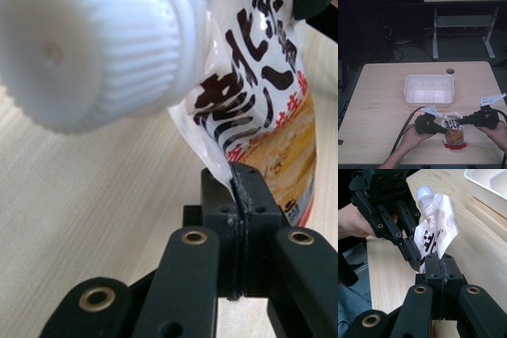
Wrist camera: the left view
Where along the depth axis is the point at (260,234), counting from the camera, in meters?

0.080 m.

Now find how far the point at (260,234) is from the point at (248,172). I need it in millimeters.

35 mm.

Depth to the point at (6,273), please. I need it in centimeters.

13.0 cm.

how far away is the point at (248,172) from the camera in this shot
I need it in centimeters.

11.1 cm.

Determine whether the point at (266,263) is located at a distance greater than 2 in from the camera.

Yes.

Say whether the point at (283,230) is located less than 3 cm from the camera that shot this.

No.

